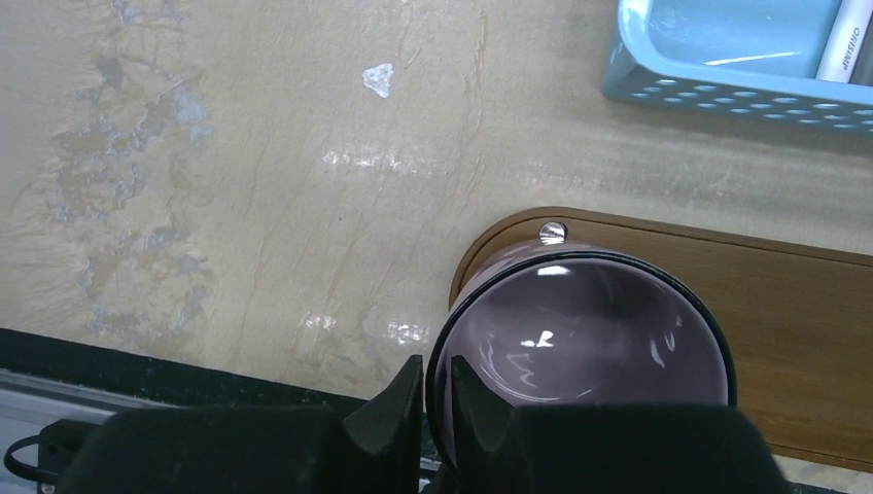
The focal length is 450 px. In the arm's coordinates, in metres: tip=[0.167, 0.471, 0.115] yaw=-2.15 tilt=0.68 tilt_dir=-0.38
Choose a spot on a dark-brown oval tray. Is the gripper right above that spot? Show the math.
Dark-brown oval tray: at (793, 309)
Spot straight below the gripper: (466, 304)
Error right in the picture: about 0.154 m
Error up in the picture: about 0.005 m
Picture right, in the arm's axes = (cos(yaw), sin(yaw)) = (cos(-2.15), sin(-2.15)) = (-0.547, -0.837)
Picture up, in the arm's axes = (-sin(yaw), cos(yaw)) = (0.837, -0.547)
Move = error right * picture right + error up * picture up = 0.154 * (-0.547, -0.837) + 0.005 * (0.837, -0.547) = (-0.080, -0.132) m
Target = tip + move = (0.167, 0.471) + (-0.080, -0.132) = (0.087, 0.339) m
Distance to move = sqrt((-0.080)^2 + (-0.132)^2) = 0.154 m
Lined up (within 0.02 m)? 0.154 >= 0.02, so no
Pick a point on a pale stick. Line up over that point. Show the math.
Pale stick: at (849, 51)
Spot straight below the gripper: (466, 304)
Error right in the picture: about 0.176 m
Error up in the picture: about 0.122 m
Picture right, in the arm's axes = (cos(yaw), sin(yaw)) = (cos(-2.15), sin(-2.15)) = (-0.547, -0.837)
Picture up, in the arm's axes = (-sin(yaw), cos(yaw)) = (0.837, -0.547)
Move = error right * picture right + error up * picture up = 0.176 * (-0.547, -0.837) + 0.122 * (0.837, -0.547) = (0.006, -0.214) m
Target = tip + move = (0.167, 0.471) + (0.006, -0.214) = (0.173, 0.257) m
Distance to move = sqrt(0.006^2 + (-0.214)^2) = 0.214 m
Already lined up (within 0.02 m)? 0.214 >= 0.02, so no
